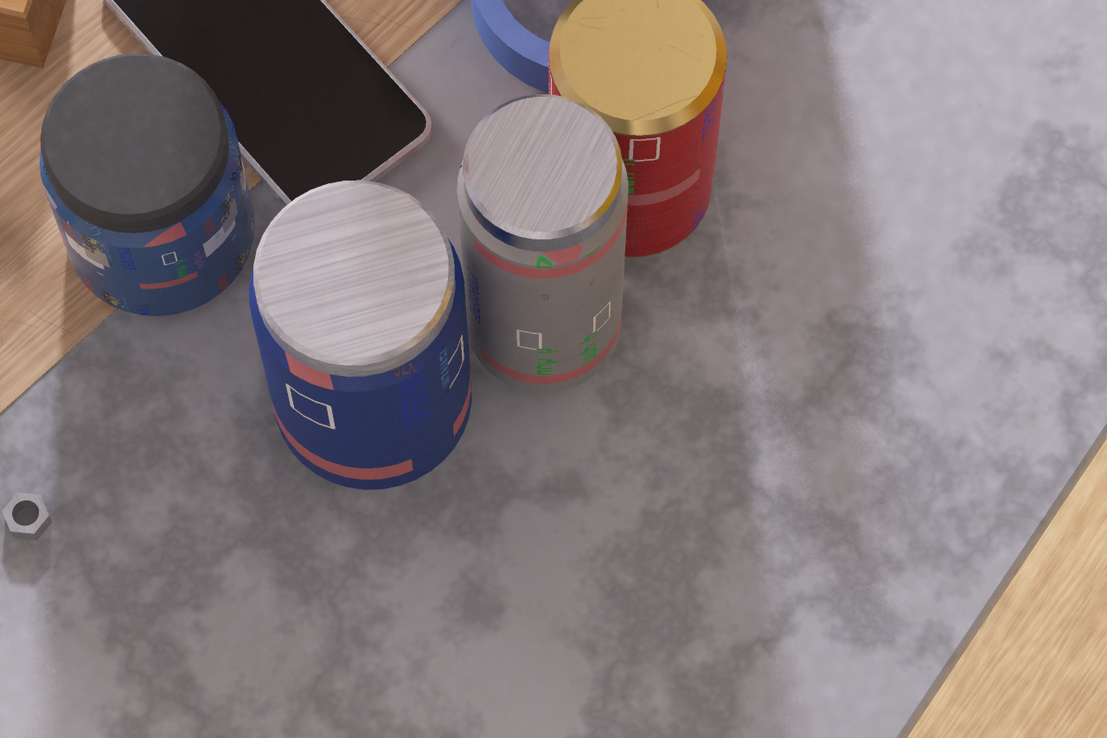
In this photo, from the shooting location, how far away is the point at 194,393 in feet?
4.067

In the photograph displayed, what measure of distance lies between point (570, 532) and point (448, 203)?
14.9 centimetres

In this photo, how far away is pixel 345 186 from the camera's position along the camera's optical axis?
3.693 ft

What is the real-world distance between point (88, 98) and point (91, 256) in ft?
0.204

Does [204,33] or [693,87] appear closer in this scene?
[693,87]

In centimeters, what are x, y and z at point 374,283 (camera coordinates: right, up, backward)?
(-6.3, 3.0, -111.2)

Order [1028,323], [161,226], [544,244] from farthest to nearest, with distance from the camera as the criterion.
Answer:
[1028,323], [161,226], [544,244]

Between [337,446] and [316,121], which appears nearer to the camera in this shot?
[337,446]

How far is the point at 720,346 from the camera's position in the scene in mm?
1247

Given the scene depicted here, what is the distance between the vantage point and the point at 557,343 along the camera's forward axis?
3.891 ft

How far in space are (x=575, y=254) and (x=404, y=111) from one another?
18.5 cm

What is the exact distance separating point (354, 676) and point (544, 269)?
0.616 ft

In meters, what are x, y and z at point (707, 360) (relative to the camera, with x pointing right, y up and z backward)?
(0.061, 0.003, -1.245)

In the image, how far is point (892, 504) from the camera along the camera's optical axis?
122.3 centimetres

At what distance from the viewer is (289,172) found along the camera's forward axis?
4.149 ft

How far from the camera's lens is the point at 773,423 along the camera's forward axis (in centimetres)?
123.5

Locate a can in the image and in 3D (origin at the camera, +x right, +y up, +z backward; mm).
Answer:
(649, 103), at (35, 98, -1150)

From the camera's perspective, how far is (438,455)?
1213 millimetres
